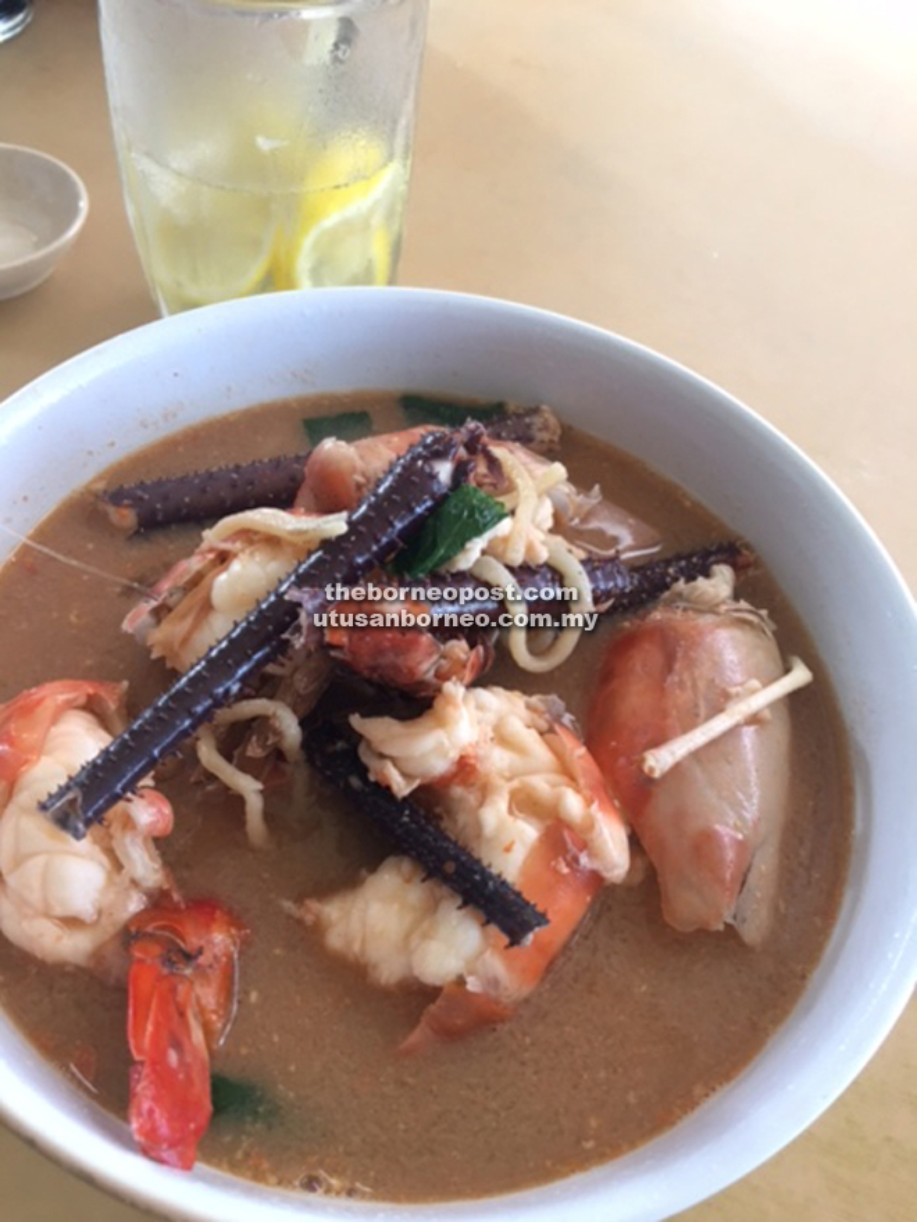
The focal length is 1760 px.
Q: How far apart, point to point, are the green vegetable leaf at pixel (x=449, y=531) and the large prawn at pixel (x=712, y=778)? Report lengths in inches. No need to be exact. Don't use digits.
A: Three inches
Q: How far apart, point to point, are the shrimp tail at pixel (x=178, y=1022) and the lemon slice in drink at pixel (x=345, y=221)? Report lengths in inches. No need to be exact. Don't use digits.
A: Eight inches
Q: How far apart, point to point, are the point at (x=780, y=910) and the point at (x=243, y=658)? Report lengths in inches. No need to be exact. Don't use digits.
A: Five inches
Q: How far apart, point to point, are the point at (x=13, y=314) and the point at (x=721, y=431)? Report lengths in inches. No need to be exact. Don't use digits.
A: Eight inches
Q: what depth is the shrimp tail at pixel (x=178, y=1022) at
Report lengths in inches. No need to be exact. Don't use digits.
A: Thirteen inches
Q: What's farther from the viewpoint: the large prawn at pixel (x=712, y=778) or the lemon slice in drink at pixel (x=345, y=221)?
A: The lemon slice in drink
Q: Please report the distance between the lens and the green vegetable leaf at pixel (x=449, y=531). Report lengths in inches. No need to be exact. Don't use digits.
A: Fourteen inches
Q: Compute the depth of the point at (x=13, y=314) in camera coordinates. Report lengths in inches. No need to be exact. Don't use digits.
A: Eighteen inches
